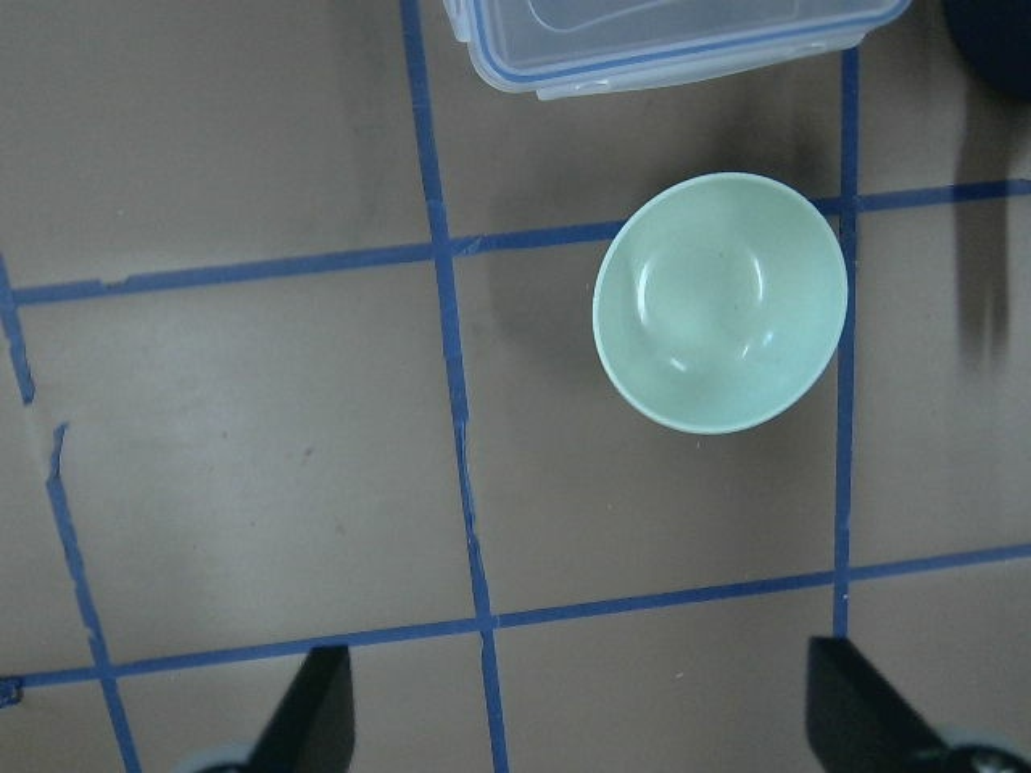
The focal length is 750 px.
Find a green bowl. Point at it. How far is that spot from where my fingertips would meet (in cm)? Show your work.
Where the fingertips would meet: at (573, 656), depth ≈ 16.0 cm
Green bowl: at (720, 290), depth ≈ 44.2 cm
Ahead = object depth - fingertip depth = 44.2 - 16.0 = 28.2 cm
Right of the fingertips ≈ 10.7 cm
Down from the fingertips ≈ -11.4 cm
Total distance = sqrt(ahead^2 + right^2 + down^2) = sqrt(28.2^2 + 10.7^2 + (-11.4)^2) = 32.2 cm
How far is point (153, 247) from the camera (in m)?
0.417
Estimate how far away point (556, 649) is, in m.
0.498
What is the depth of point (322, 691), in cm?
12.6
